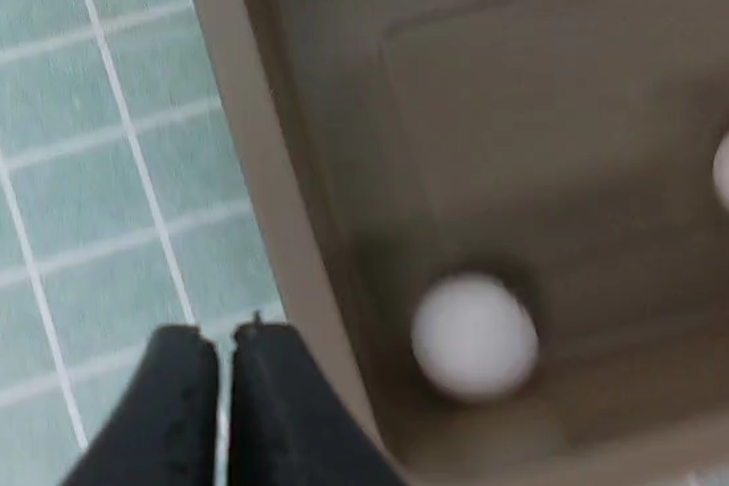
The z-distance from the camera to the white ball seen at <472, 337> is 38 cm.
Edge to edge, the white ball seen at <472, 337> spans 4 cm.
